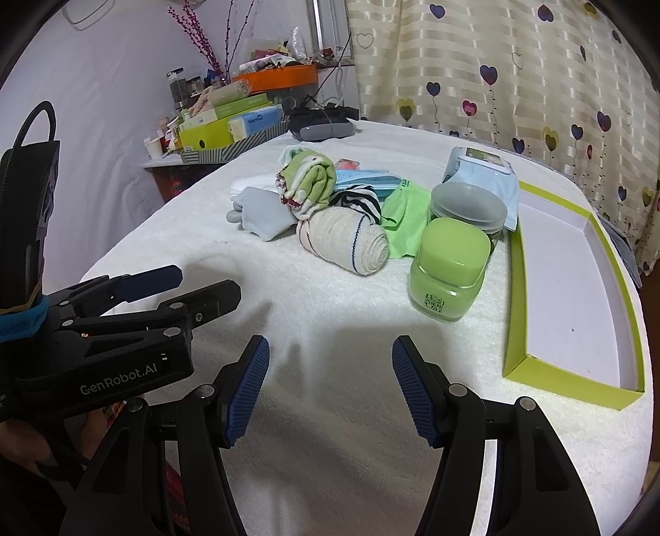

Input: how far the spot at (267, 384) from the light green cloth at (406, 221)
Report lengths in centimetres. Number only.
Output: 18.8
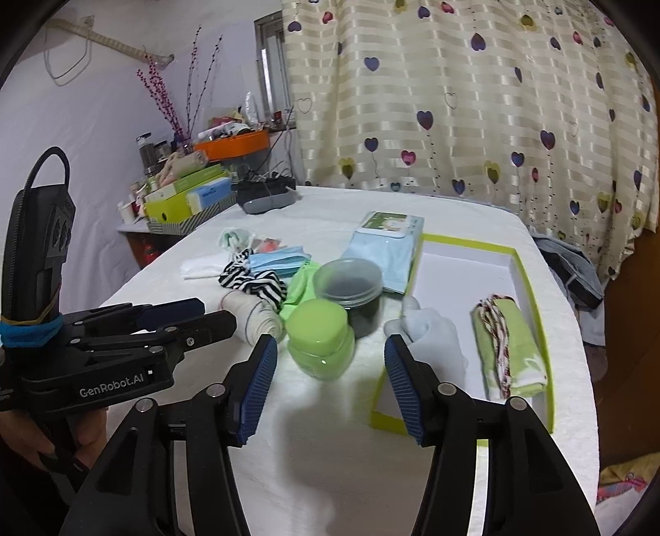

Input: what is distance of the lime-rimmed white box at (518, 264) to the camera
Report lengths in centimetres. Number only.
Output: 28.1
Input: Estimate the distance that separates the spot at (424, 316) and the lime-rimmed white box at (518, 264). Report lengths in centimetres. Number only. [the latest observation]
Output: 21.5
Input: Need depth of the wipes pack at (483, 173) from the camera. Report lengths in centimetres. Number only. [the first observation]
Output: 21.3
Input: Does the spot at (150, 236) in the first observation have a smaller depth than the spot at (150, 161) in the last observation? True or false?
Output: true
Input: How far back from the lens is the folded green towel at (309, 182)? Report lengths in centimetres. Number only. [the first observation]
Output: 19.1
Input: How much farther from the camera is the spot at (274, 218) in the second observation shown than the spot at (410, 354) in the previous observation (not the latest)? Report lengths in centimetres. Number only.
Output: 46.5
